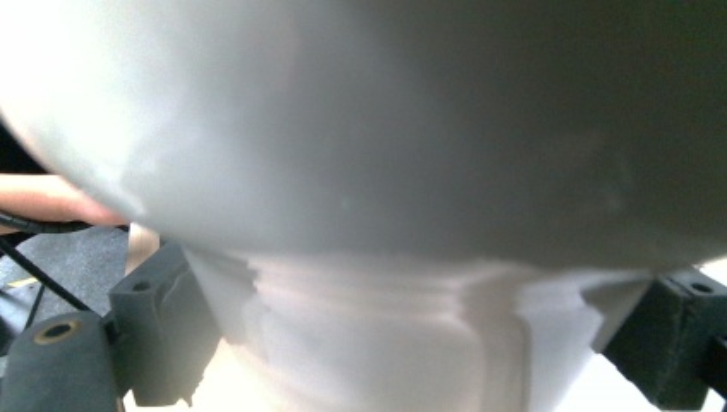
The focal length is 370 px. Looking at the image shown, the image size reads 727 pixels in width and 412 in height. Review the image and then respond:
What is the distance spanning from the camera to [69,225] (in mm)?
353

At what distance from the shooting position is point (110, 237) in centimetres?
152.4

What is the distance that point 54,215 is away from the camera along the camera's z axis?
1.105 ft

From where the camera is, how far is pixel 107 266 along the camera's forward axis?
139.4 cm

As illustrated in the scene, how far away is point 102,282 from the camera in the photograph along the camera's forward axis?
133.5 cm

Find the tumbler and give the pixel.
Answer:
(369,172)
